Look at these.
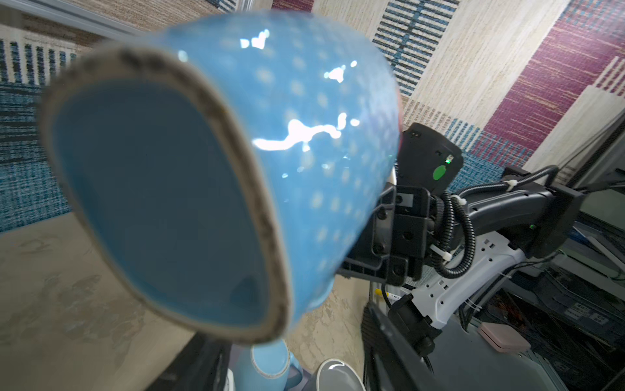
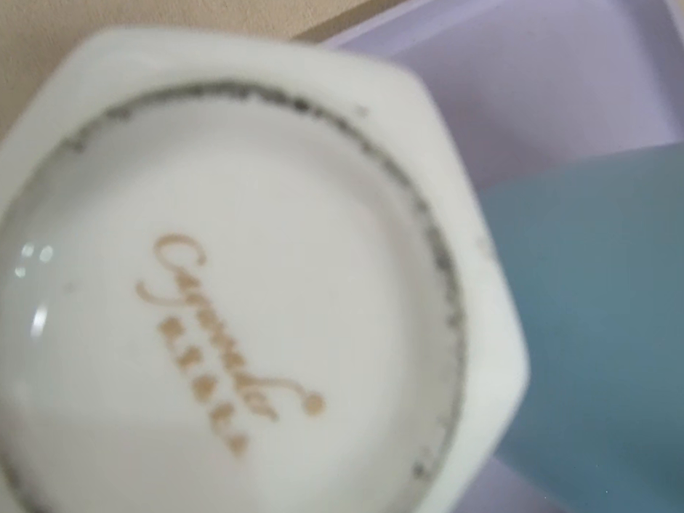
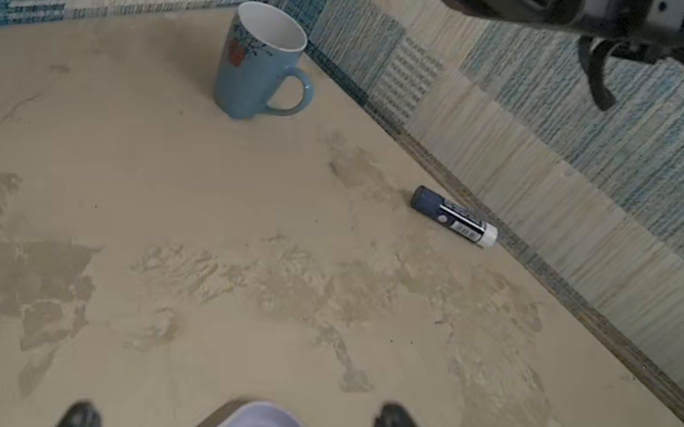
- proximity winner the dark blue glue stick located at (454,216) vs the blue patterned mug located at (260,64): blue patterned mug
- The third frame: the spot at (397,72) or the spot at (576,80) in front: spot at (576,80)
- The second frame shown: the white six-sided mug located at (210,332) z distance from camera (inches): 1.8
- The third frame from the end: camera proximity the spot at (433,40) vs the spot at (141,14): spot at (141,14)
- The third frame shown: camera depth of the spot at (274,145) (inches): 25.7
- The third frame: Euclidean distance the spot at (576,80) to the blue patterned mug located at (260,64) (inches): 14.3
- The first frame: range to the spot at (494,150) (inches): 23.0
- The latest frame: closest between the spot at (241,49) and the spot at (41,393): spot at (41,393)
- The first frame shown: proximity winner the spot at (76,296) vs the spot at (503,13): spot at (76,296)
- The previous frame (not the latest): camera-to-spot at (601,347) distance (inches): 3.2
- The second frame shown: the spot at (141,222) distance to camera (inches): 1.7
